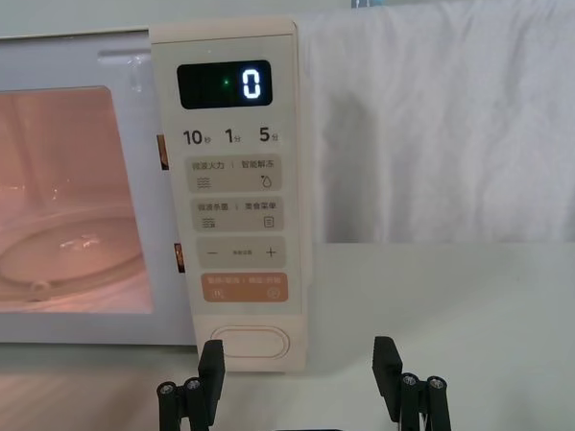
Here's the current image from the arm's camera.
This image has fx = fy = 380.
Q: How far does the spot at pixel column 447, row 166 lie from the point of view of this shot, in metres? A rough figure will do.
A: 0.57 m
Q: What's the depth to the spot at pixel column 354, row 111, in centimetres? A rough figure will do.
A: 55 cm
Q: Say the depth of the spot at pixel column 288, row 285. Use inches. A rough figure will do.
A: 10 in
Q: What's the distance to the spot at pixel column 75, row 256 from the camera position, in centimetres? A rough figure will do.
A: 39 cm
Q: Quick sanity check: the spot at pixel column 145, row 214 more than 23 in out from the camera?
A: nope
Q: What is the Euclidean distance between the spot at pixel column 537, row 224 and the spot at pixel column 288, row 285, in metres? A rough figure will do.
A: 0.51 m
